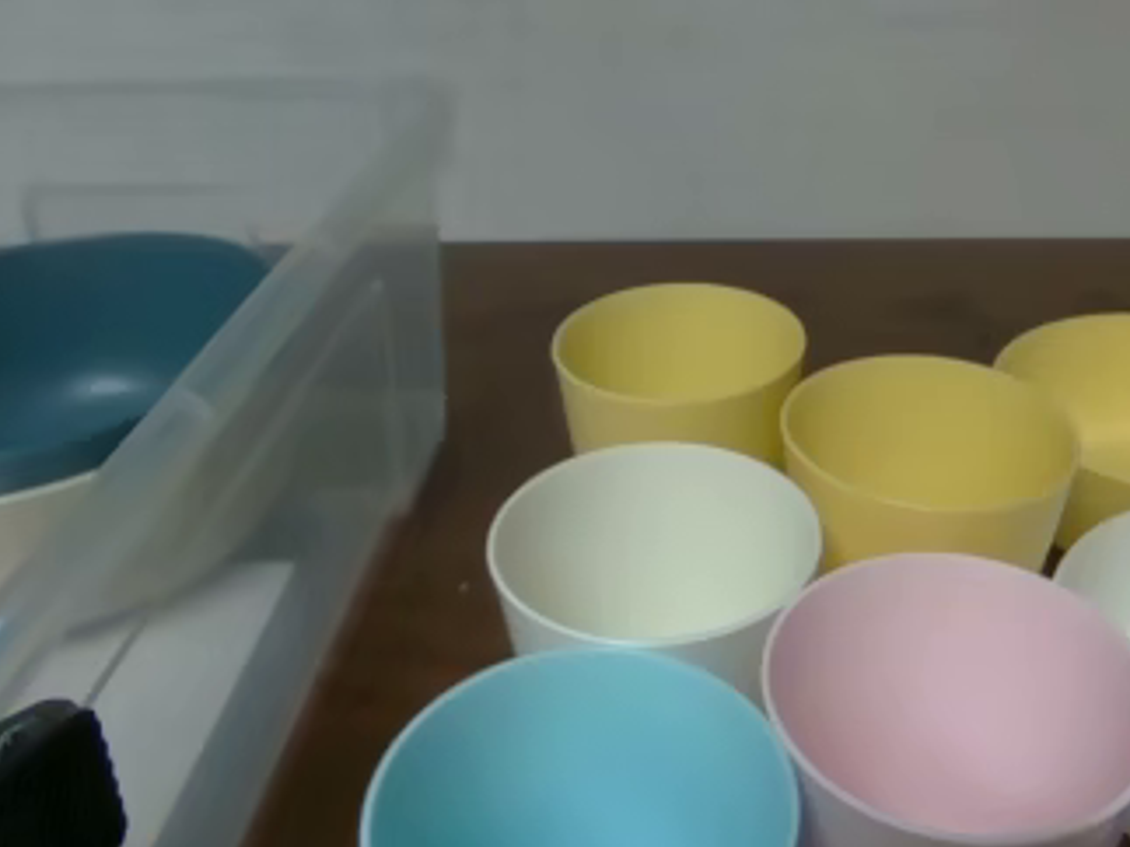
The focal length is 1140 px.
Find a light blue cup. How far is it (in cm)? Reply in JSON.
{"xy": [585, 785], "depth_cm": 24.4}
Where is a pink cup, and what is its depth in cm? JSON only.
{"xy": [967, 715], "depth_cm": 26.1}
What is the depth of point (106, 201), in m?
0.439
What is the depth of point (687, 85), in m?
0.580
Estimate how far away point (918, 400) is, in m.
0.332
